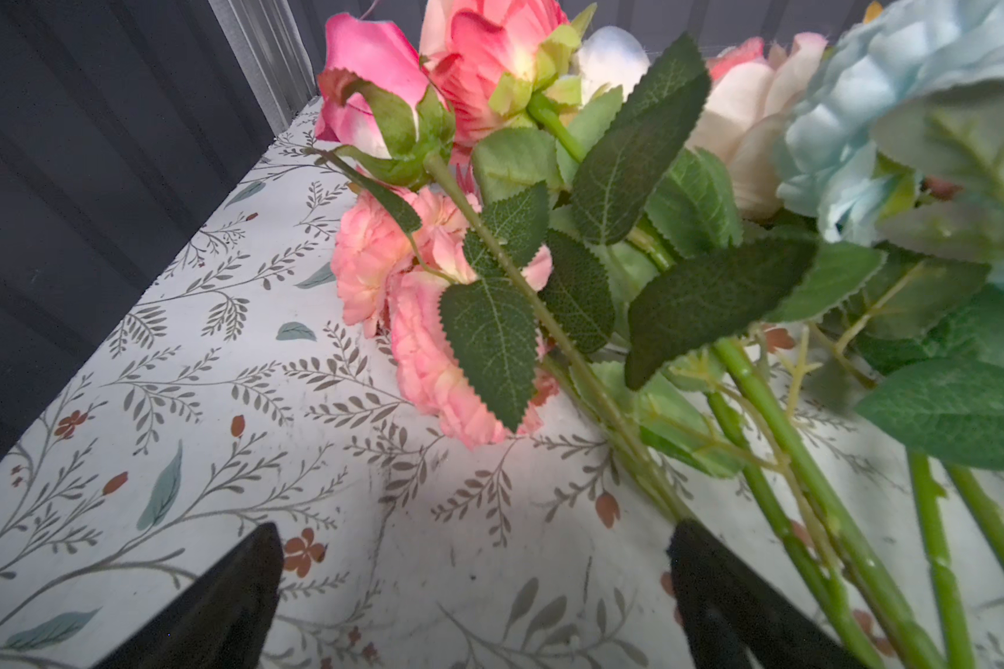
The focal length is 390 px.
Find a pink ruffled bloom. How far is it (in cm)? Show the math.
Location: (492, 13)
Endpoints: (425, 16), (529, 80)
Apparent size = √((529 − 425)² + (80 − 16)²) = 122 px
Actual size ≈ 5.0 cm
Distance = focal length × actual size ÷ apparent size = 390 × 5.0 ÷ 122 = 16.0 cm
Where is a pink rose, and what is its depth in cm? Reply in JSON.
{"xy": [757, 86], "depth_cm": 14.5}
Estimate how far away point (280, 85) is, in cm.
39.2
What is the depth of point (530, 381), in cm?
10.0
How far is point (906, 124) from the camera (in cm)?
9.8
